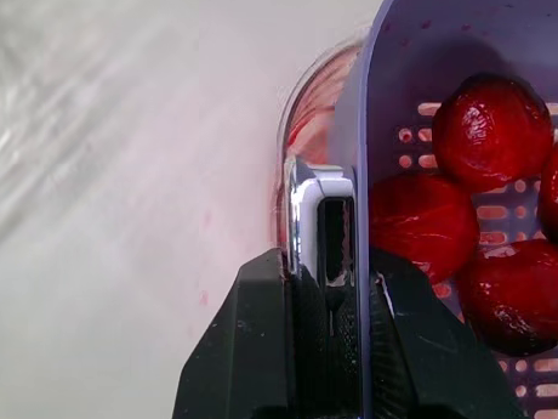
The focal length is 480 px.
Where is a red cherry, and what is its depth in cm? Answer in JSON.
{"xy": [493, 131], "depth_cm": 13.0}
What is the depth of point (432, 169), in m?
0.147
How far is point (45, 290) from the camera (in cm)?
19.2
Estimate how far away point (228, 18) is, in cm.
20.9
